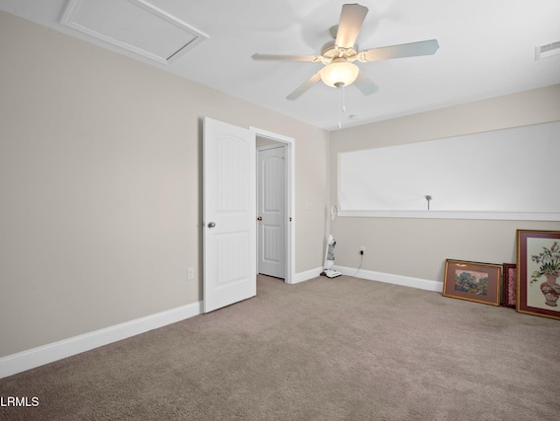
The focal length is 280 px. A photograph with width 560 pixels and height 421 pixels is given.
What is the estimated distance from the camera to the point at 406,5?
1.89 meters

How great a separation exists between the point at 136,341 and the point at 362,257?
3428mm

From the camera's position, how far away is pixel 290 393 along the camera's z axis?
1.74 m

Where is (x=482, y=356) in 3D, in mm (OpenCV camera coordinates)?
(1570, 1129, 2197)

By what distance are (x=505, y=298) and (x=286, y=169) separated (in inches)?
126

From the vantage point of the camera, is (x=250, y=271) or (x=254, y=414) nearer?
(x=254, y=414)

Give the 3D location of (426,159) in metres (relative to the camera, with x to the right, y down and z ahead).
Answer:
(2.26, -0.79, 4.36)

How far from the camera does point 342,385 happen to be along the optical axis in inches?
71.5

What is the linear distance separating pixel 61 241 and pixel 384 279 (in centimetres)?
407

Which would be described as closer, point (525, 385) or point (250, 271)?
point (525, 385)

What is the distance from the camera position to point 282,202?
4544mm

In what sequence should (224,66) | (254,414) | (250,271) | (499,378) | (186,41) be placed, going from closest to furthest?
1. (254,414)
2. (499,378)
3. (186,41)
4. (224,66)
5. (250,271)

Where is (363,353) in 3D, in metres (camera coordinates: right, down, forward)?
(0.66, 1.13, 2.23)

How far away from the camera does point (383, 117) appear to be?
4.28m

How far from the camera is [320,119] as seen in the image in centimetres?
438

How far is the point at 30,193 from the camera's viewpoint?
200 centimetres

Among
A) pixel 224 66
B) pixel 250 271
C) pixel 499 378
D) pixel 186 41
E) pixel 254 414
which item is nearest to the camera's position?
pixel 254 414

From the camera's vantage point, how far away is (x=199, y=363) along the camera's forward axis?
81.7 inches

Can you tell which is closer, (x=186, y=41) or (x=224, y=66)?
(x=186, y=41)

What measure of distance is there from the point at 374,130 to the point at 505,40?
219cm

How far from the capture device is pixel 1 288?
189cm

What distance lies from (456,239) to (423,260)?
1.68ft

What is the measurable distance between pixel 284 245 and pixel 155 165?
238 cm
